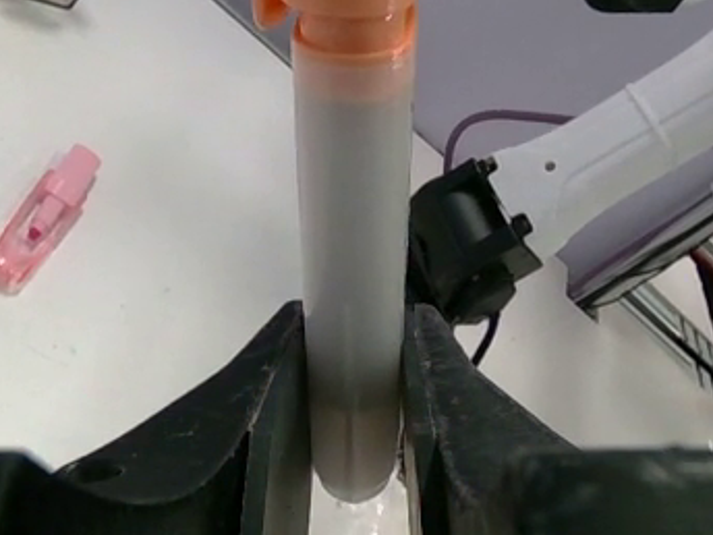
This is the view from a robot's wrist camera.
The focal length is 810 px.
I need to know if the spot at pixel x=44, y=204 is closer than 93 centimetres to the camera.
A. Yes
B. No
A.
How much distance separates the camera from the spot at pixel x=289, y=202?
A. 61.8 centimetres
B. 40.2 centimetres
A.
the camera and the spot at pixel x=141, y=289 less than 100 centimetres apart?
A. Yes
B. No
A.
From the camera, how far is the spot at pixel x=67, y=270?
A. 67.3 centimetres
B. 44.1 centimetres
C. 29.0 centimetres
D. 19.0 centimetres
B.
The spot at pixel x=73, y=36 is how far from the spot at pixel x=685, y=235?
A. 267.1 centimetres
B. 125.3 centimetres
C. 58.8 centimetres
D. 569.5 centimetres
C.
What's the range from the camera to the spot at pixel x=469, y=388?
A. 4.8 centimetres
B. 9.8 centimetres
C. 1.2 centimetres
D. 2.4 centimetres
B.
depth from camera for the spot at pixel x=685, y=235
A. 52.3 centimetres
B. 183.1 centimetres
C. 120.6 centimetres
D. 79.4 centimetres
D.
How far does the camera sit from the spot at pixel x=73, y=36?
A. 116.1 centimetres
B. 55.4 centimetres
B.
